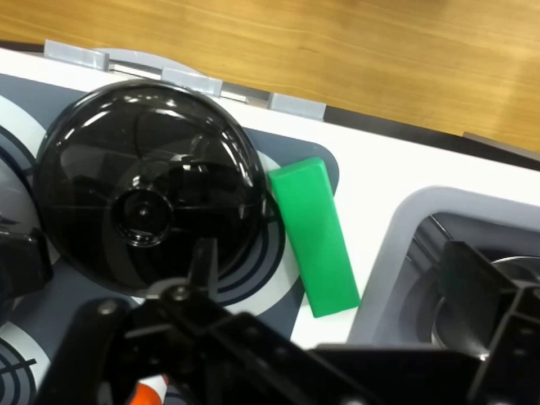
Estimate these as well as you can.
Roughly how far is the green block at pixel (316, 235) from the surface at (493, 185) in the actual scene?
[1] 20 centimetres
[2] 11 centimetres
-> 2
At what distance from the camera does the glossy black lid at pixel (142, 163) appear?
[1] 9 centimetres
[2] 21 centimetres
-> 2
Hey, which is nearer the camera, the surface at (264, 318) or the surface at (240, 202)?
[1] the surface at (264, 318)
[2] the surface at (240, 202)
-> 2
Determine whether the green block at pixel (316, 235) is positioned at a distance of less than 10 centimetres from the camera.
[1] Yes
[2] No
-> 2
